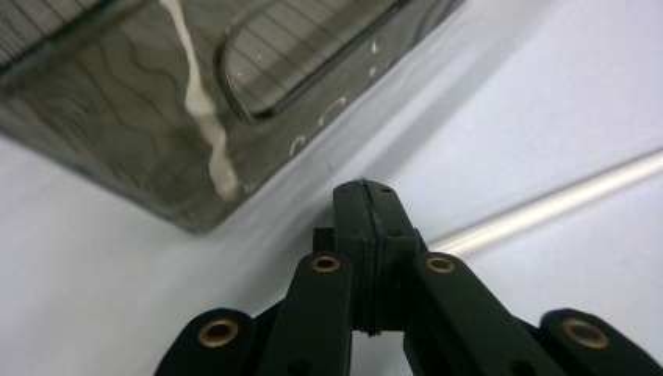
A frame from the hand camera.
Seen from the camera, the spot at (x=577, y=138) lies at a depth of 12.2 cm.
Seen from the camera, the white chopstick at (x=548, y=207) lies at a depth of 11.5 cm.
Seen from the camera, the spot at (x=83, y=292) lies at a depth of 11.6 cm.
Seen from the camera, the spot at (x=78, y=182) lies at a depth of 13.0 cm.
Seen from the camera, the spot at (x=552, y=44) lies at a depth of 13.6 cm.
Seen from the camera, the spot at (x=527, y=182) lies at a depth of 11.8 cm.
